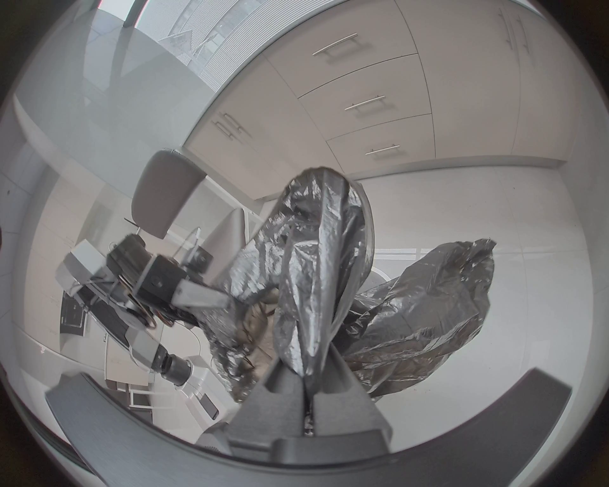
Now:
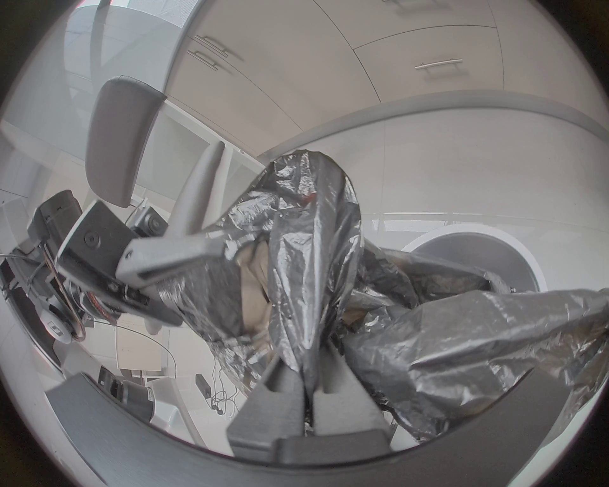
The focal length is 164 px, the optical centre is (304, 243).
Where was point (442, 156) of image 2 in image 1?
[382, 214]
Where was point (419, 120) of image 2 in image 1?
[372, 185]
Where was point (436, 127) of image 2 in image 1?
[382, 191]
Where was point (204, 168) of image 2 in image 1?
[238, 231]
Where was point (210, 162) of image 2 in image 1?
[240, 227]
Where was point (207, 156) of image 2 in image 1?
[237, 221]
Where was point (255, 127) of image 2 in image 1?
[256, 181]
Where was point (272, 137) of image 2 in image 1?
[267, 189]
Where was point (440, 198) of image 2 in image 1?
[376, 243]
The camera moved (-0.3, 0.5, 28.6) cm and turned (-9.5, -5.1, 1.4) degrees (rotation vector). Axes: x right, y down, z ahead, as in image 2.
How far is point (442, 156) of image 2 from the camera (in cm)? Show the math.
Same point in image 1: (382, 214)
Lens distortion: too large to triangulate
Depth ≈ 37.8 cm
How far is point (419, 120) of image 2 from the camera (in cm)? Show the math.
Same point in image 1: (372, 185)
Lens distortion: too large to triangulate
Depth ≈ 44.9 cm
